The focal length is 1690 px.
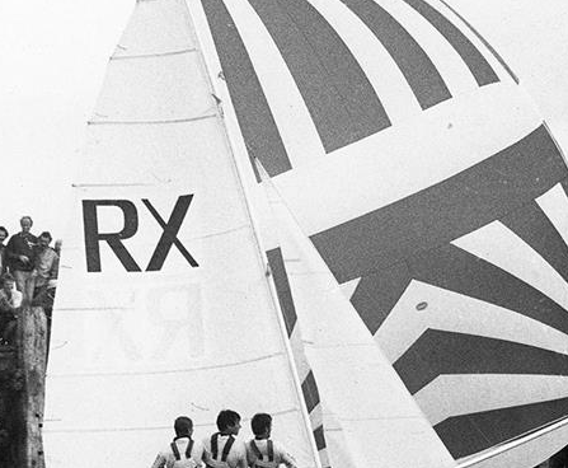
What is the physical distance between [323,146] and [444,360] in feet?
8.49

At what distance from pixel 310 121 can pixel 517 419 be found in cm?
378

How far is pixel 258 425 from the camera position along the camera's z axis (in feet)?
46.4

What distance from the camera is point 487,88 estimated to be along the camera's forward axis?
18.4m

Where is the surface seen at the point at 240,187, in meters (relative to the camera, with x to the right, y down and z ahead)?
(-0.39, -0.42, 15.27)

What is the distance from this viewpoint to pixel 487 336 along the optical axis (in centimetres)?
1716

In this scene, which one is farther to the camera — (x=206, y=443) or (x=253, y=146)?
(x=253, y=146)

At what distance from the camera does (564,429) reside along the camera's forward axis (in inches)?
670

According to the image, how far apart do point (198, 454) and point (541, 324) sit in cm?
455

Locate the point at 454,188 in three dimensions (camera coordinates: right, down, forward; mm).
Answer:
(1798, -476, 17841)

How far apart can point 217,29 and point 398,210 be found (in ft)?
8.75

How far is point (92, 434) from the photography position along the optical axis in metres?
15.0

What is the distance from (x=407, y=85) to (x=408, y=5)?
91 cm

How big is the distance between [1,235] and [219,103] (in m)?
7.13

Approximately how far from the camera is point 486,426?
1721 cm

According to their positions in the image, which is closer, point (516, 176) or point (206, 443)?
point (206, 443)

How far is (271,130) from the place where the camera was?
17.8 meters

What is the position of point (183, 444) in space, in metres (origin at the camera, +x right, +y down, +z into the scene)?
(-0.85, 1.78, 14.26)

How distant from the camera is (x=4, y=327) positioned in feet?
68.3

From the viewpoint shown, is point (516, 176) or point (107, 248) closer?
point (107, 248)

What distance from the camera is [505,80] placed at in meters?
18.5
